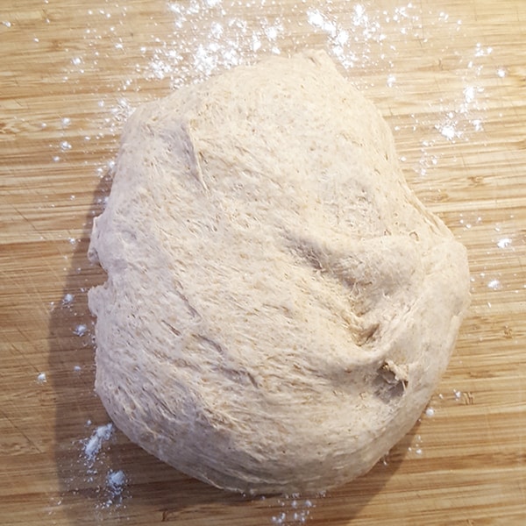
I want to know how far the raw bread dough is from the camera. (in inches) A rough figure will do. Don't use digits.
Seventeen inches.
Is the raw bread dough's width under 3.9 inches?
Nope.
